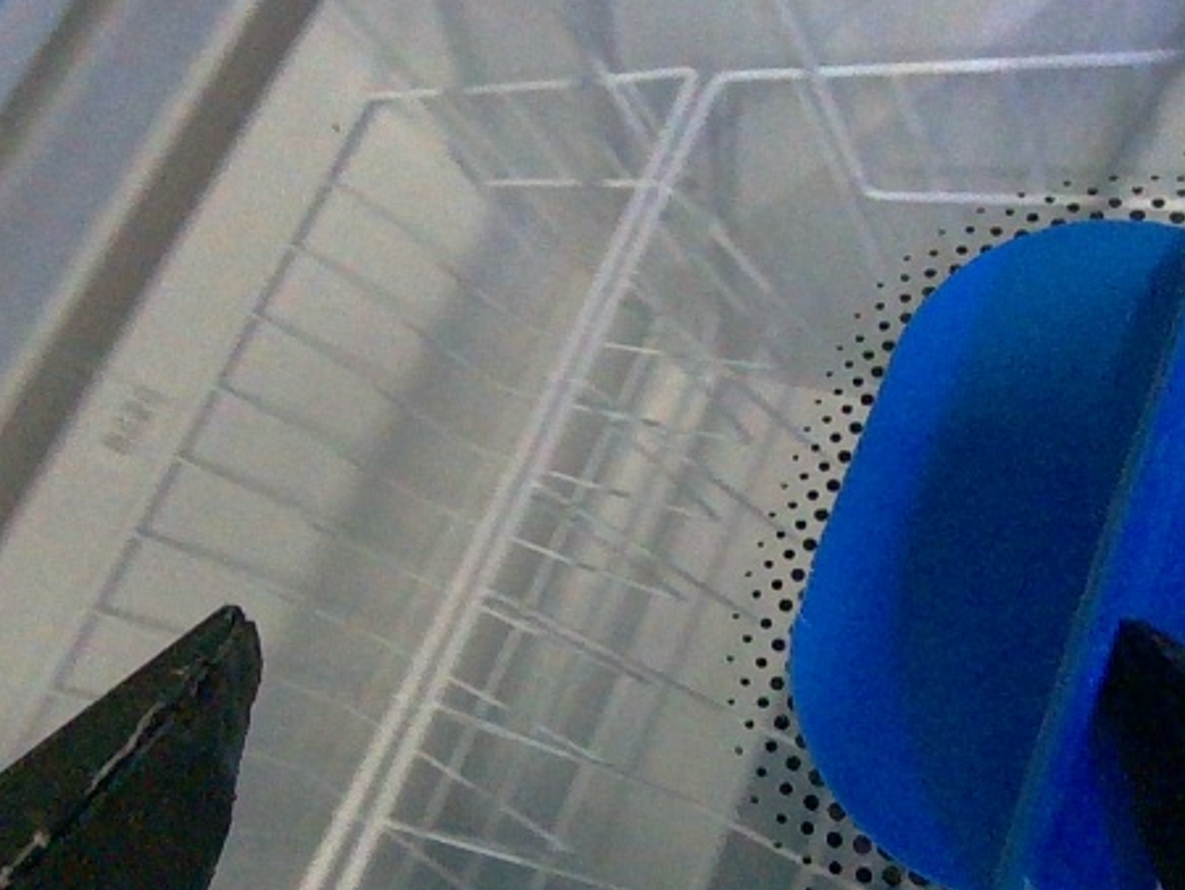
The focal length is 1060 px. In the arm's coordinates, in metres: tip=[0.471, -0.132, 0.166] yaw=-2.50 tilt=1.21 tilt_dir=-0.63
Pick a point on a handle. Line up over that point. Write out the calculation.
Handle: at (1028, 577)
Where the gripper would land: (780, 721)
Error right in the image ≈ 0.029 m
Error up in the image ≈ 0.009 m
Image right, in the arm's axes = (cos(yaw), sin(yaw)) = (cos(-2.50), sin(-2.50)) = (-0.801, -0.598)
Image up, in the arm's axes = (-sin(yaw), cos(yaw)) = (0.598, -0.801)
Move = error right × image right + error up × image up = 0.029 × (-0.801, -0.598) + 0.009 × (0.598, -0.801) = (-0.018, -0.025) m
Goal = tip + move = (0.471, -0.132) + (-0.018, -0.025) = (0.453, -0.157) m
Distance to move = √((-0.018)² + (-0.025)²) = 0.031 m
Lined up to begin with (within 0.02 m)? 0.031 ≥ 0.02, so no
